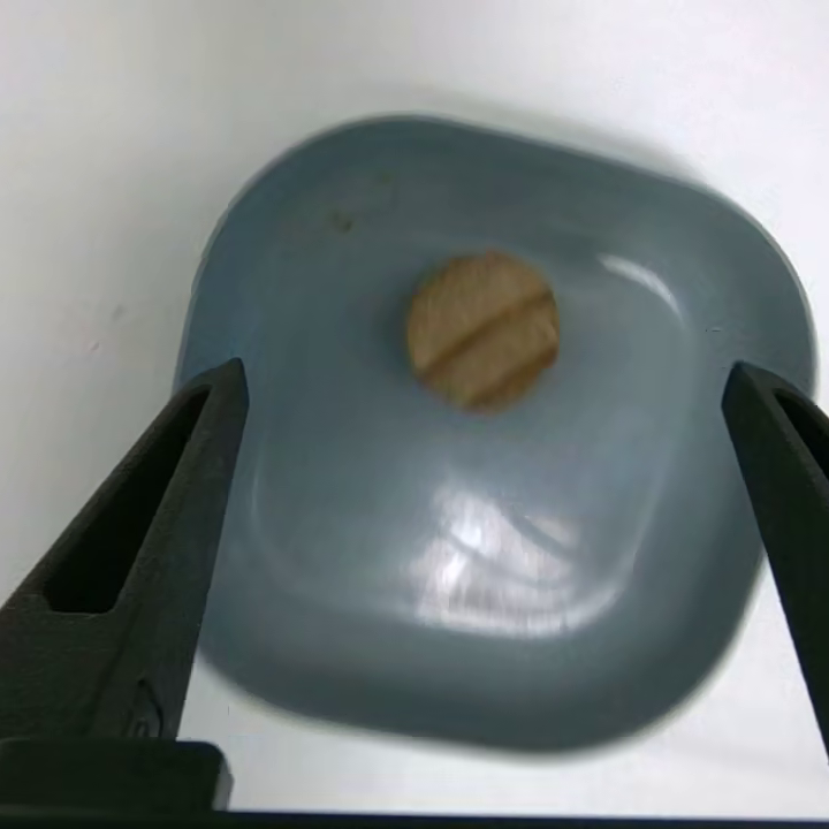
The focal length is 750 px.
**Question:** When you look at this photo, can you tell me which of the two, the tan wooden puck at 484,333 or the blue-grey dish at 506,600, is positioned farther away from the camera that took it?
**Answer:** blue-grey dish

